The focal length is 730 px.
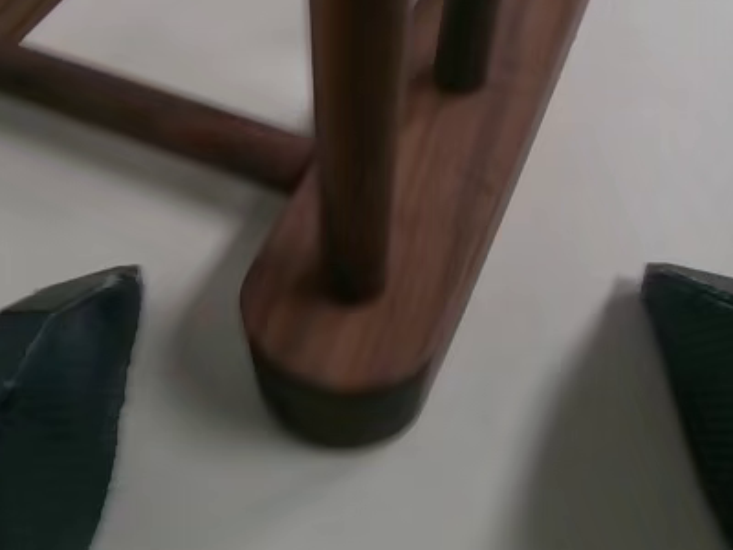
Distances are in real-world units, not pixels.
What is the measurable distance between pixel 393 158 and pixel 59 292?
4.2 centimetres

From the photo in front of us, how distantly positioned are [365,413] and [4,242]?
0.211ft

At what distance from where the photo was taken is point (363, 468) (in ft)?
0.309

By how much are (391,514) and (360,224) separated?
1.47 inches

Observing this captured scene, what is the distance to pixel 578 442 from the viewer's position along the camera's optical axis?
9.7 cm

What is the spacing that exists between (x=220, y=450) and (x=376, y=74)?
0.180ft

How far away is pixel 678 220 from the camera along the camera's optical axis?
0.380ft

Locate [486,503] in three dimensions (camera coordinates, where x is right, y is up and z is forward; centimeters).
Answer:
(1.5, -2.8, 9.2)

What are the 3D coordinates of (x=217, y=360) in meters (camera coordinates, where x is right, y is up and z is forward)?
(-0.021, -0.012, 0.101)

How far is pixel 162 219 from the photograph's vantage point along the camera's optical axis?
113mm

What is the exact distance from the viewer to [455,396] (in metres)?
0.100

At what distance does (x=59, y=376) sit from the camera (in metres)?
0.073

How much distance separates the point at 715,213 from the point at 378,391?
6.7cm

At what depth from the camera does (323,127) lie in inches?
2.71

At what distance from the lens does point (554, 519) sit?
0.092 meters

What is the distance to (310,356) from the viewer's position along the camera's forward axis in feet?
0.277

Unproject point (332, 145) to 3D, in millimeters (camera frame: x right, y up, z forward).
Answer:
(-3, 13, 69)

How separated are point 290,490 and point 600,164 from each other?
0.073 m
